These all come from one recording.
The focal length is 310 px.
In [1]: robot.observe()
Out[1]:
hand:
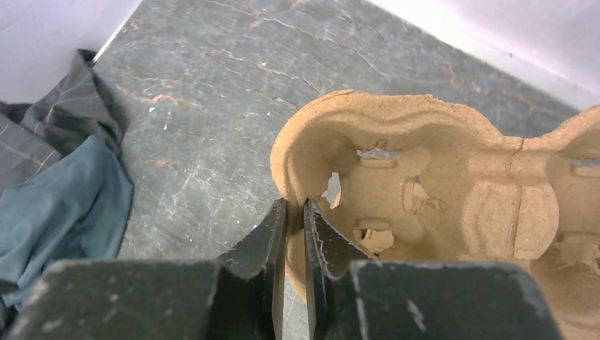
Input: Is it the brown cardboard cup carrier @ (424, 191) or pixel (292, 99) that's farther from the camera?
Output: Pixel (292, 99)
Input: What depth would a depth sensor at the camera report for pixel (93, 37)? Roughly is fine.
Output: 24 inches
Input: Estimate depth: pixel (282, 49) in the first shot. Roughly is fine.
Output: 18 inches
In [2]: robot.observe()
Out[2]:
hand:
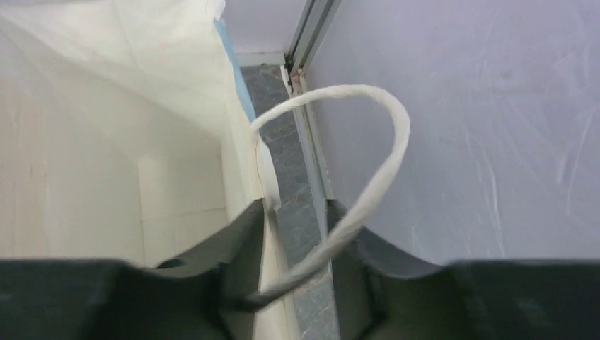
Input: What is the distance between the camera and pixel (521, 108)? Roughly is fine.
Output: 7 inches
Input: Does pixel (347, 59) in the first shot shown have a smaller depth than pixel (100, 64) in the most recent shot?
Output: No
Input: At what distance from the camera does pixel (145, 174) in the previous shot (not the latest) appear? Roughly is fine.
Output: 19 inches
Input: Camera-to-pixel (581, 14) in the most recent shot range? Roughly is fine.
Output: 6 inches
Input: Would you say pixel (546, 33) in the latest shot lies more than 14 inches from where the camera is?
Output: No
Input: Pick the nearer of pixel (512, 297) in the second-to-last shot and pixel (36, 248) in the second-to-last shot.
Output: Pixel (512, 297) in the second-to-last shot
